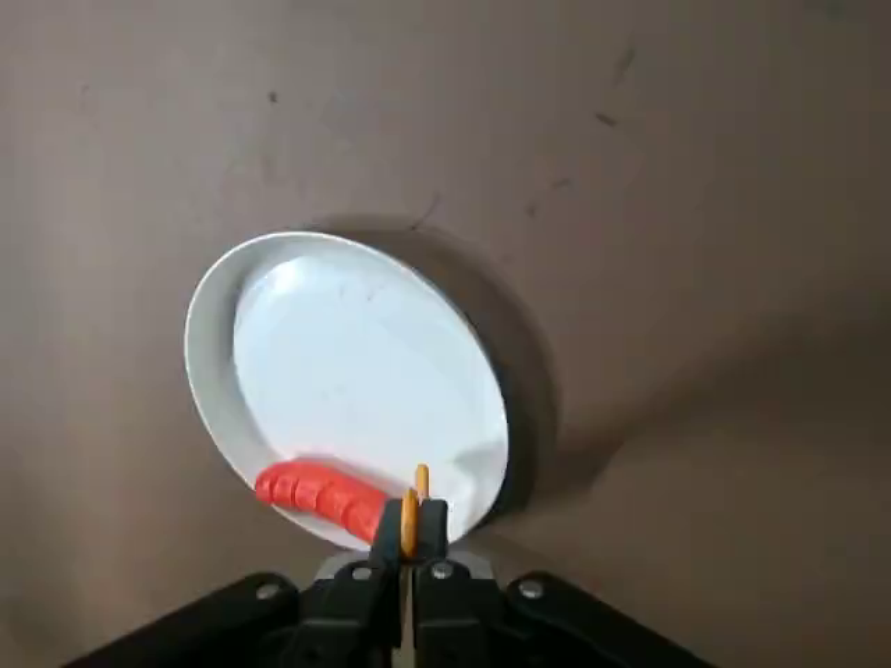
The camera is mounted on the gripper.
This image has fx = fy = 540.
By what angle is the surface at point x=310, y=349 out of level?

About 1 deg.

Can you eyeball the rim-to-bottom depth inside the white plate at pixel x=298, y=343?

About 16 millimeters.

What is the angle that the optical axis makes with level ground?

About 58 deg.

